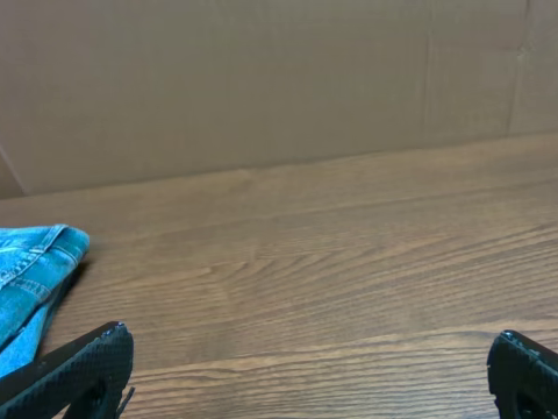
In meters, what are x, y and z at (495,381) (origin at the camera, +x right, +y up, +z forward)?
(0.054, -0.043, 0.089)

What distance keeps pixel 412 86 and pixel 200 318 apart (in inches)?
17.52

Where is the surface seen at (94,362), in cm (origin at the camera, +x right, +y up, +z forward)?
(-3.9, -3.2, 8.3)

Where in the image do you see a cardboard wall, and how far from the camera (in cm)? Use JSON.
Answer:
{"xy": [290, 82], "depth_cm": 55.4}

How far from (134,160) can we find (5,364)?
36.5cm

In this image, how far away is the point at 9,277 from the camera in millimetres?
347

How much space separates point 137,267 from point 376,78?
412 mm

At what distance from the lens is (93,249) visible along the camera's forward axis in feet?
1.553

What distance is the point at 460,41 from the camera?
52.3 cm

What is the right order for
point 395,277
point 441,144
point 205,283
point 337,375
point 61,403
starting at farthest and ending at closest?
point 441,144
point 205,283
point 395,277
point 337,375
point 61,403

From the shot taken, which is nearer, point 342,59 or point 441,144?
point 342,59

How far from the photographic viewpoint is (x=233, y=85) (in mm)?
557

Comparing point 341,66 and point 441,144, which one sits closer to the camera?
point 341,66

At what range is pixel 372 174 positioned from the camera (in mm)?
546

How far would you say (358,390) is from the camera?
0.849 feet

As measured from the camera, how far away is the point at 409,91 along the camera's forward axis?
0.559 metres

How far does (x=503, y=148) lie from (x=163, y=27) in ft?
1.730

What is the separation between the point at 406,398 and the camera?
0.247 m
